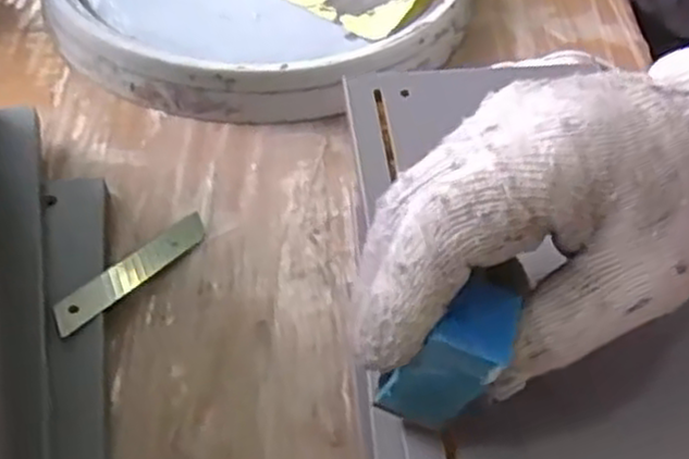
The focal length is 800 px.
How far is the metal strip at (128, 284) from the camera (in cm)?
41.0
